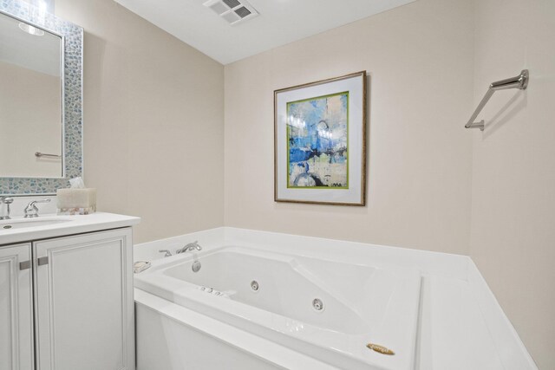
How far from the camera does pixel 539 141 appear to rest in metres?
0.70

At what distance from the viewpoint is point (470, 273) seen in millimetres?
1501

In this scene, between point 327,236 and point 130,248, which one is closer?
point 130,248

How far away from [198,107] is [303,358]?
210cm

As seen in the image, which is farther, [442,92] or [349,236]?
[349,236]

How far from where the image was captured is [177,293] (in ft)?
4.38

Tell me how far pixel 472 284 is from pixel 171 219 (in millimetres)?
2118

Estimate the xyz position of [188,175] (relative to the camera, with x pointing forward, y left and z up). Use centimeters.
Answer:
(224, 79, 8)

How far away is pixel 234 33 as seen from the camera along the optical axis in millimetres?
2061

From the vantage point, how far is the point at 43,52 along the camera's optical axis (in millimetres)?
1441

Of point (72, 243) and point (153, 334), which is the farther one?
point (153, 334)

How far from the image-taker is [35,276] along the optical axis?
3.26 ft

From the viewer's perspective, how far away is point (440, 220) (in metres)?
1.63

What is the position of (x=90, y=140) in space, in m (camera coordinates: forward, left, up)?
(1.63, 1.20, 0.28)

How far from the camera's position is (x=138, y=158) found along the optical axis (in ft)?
6.14

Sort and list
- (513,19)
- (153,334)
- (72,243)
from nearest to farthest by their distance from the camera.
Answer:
(513,19)
(72,243)
(153,334)

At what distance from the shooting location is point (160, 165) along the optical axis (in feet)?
6.63

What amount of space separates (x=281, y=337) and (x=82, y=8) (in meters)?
2.18

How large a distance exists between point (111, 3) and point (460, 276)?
2890 millimetres

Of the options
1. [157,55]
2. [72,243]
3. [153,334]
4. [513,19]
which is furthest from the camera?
[157,55]

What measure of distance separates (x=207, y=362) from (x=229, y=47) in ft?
7.56

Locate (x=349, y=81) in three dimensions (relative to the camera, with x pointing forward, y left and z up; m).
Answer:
(1.89, -0.54, 0.77)

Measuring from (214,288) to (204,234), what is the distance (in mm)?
498
